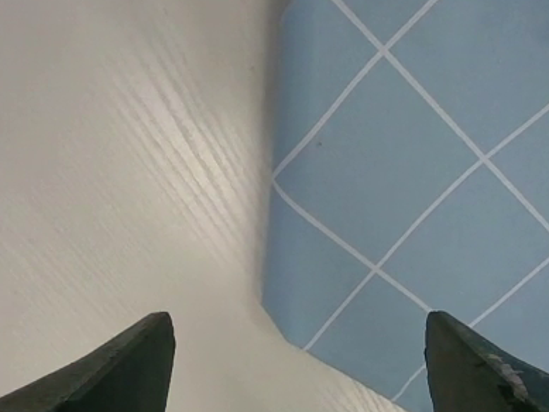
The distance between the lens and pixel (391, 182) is 29 cm.
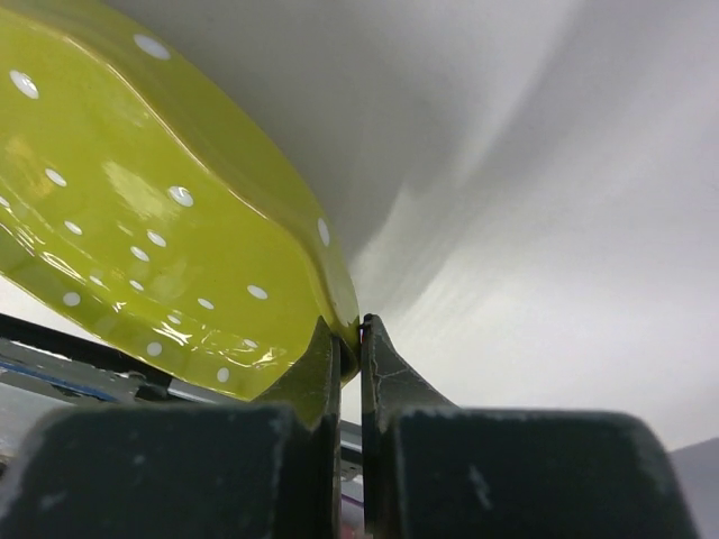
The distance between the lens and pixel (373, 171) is 14 cm.
